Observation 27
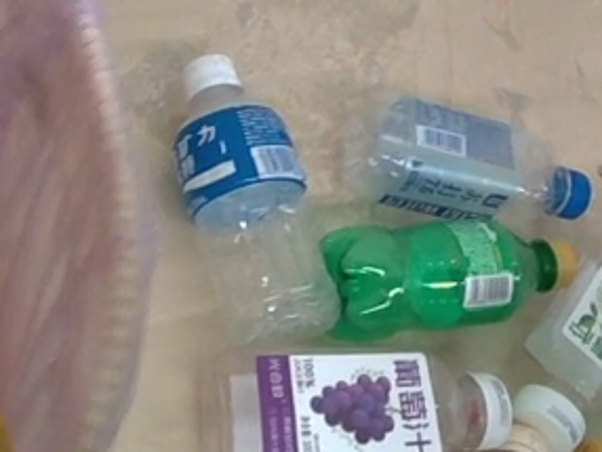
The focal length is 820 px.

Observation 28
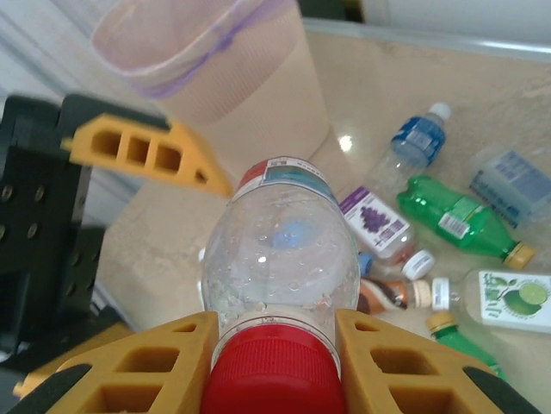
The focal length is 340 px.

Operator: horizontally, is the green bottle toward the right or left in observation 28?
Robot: right
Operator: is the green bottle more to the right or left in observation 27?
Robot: right
